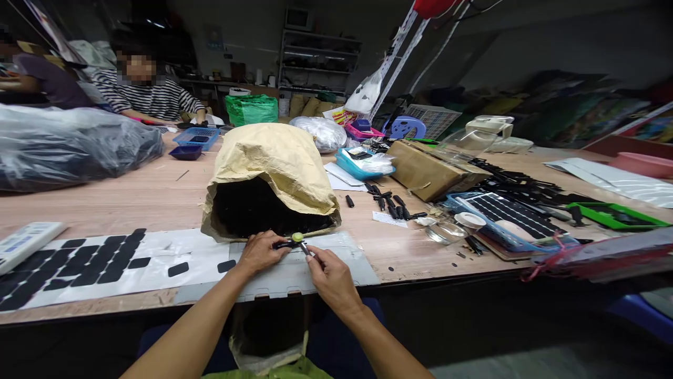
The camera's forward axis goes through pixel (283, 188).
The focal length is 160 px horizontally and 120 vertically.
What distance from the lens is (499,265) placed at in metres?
0.453

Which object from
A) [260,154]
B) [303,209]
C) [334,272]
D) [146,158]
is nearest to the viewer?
[334,272]

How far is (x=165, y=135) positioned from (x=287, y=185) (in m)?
1.041

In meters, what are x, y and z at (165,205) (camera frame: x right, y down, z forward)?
(-0.370, 0.071, 0.514)

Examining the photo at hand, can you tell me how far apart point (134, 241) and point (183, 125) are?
102.1 centimetres

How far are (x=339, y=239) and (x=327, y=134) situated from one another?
2.291 feet

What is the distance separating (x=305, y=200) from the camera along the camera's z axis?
43.0 centimetres

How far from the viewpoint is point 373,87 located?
1.001 m

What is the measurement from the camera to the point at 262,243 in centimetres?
37.0

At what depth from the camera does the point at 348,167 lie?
2.560 ft

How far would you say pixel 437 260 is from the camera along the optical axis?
17.56 inches

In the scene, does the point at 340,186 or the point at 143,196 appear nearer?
the point at 143,196

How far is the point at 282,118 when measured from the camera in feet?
12.903

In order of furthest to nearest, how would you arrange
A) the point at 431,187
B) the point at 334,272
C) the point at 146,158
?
the point at 146,158
the point at 431,187
the point at 334,272

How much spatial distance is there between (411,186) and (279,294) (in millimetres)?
720

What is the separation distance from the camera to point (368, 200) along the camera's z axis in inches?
24.89

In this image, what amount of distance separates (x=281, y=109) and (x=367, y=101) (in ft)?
10.815

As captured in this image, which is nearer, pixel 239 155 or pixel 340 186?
pixel 239 155

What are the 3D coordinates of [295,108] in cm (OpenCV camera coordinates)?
(25.5, -230.7, 357.1)

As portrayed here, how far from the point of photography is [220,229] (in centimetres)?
43.5

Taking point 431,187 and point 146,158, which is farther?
point 146,158

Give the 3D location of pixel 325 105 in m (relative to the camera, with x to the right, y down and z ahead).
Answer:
(0.727, -1.891, 2.802)

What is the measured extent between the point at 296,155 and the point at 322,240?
32.3 cm
